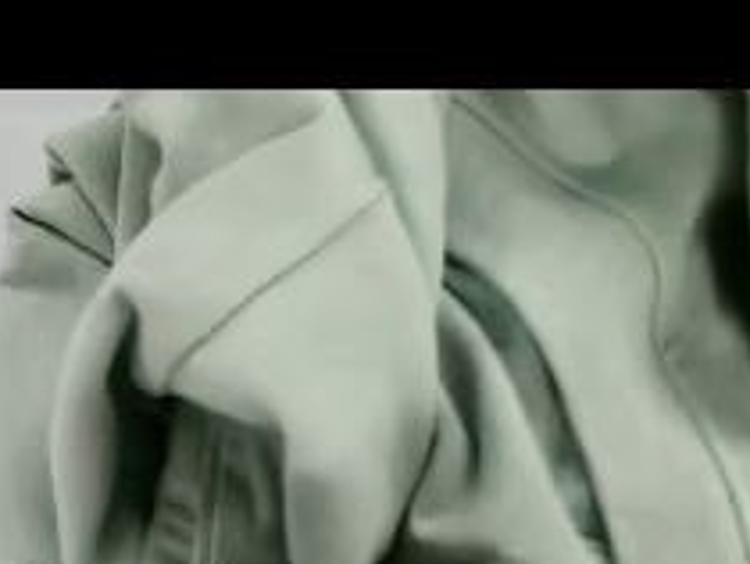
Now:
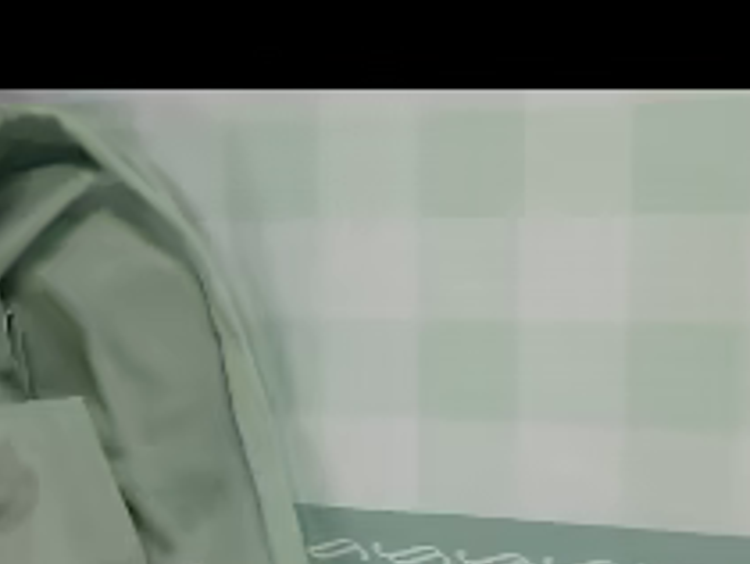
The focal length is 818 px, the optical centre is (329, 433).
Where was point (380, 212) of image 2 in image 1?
out of view
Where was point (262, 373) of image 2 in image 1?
out of view
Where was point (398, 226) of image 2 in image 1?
out of view
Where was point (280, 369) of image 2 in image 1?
out of view
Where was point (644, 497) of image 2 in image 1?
out of view
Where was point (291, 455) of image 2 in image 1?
out of view
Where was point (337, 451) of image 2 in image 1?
out of view
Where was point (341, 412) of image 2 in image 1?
out of view
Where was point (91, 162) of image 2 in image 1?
out of view
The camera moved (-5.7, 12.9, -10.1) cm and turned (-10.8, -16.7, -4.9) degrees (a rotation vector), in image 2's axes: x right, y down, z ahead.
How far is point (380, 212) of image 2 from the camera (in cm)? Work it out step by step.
In image 1: out of view, so can't triangulate
Depth ≈ 33.3 cm
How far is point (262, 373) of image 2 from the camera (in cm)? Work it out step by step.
In image 1: out of view, so can't triangulate
Depth ≈ 35.7 cm
